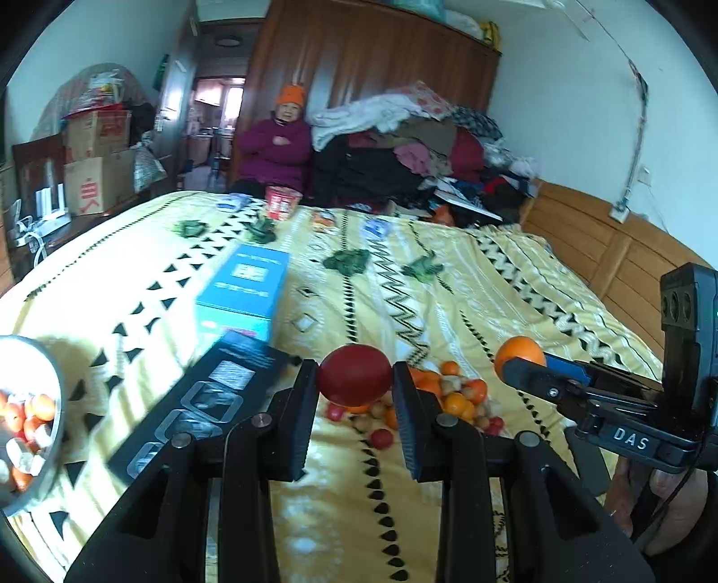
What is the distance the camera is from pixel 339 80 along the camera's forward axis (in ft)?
4.989

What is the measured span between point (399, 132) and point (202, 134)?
4.428m

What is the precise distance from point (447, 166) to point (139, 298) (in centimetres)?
154.1

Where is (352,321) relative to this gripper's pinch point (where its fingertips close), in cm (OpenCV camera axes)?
(-1.2, 0.7, 40.0)

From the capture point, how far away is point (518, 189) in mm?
1278

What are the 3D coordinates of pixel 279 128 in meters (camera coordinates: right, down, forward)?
(-0.465, -1.001, 1.346)

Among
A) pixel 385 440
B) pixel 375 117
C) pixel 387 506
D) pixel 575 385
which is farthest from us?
pixel 375 117

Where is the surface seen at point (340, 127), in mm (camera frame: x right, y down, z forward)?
(-103, -970, 1337)

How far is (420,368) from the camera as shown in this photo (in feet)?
1.514

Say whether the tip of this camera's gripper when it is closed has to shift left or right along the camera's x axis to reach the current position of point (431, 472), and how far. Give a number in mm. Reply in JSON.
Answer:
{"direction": "right", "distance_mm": 19}

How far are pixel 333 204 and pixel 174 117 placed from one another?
178.6 centimetres

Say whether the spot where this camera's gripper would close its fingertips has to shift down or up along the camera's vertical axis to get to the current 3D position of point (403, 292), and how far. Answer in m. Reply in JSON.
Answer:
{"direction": "up", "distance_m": 0.052}

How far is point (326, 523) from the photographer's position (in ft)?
0.675

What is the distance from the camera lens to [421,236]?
117.2cm

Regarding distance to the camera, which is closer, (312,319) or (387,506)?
(387,506)

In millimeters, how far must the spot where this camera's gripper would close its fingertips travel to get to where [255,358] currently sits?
135

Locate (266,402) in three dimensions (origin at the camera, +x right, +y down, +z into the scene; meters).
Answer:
(-0.070, 0.078, 0.191)

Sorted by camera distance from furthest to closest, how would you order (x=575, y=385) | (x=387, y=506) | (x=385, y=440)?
(x=385, y=440), (x=387, y=506), (x=575, y=385)

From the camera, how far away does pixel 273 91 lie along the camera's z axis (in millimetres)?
1476

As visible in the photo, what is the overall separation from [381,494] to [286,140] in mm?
1624

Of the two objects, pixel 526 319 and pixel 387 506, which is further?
pixel 526 319

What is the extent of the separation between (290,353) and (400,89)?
1841mm

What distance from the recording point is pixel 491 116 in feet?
5.383

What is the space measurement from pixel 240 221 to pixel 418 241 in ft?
2.298

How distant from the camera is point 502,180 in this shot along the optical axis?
51.55 inches

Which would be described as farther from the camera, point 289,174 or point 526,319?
point 289,174

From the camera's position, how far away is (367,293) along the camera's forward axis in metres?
0.654
